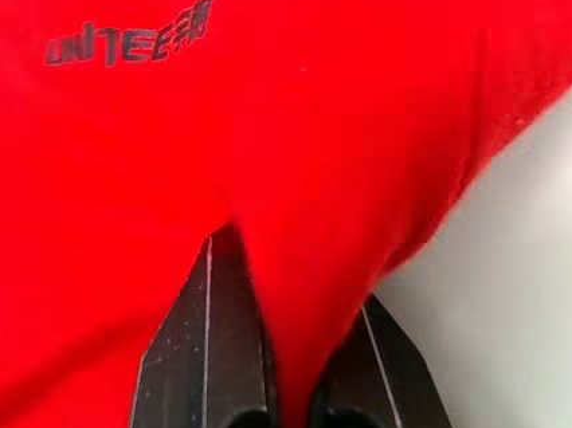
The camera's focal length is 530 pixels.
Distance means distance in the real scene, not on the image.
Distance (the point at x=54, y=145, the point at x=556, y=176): 4.0 inches
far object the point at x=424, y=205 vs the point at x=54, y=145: the point at x=54, y=145
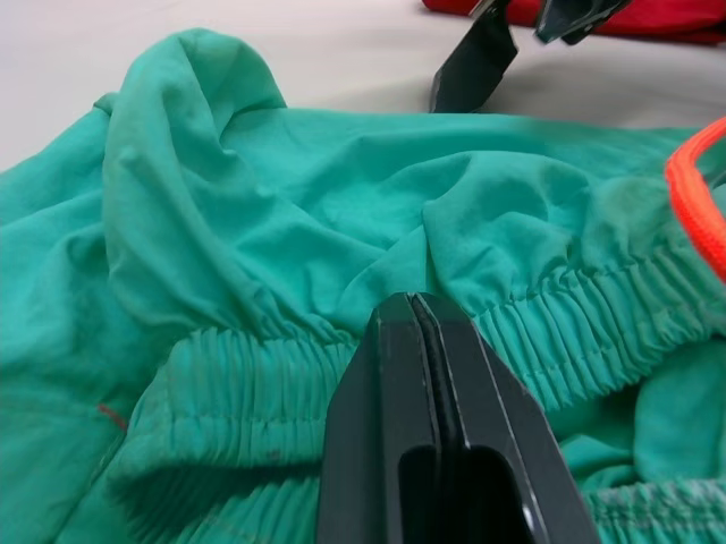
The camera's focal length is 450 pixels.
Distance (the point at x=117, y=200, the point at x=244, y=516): 2.7 inches
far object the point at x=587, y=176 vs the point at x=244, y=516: the point at x=587, y=176
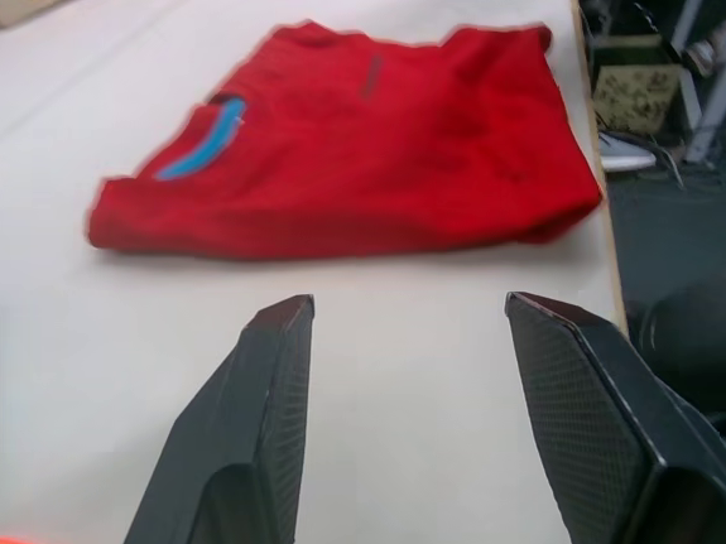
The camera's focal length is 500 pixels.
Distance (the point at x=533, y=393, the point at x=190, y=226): 7.2 inches
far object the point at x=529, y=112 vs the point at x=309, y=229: the point at x=529, y=112
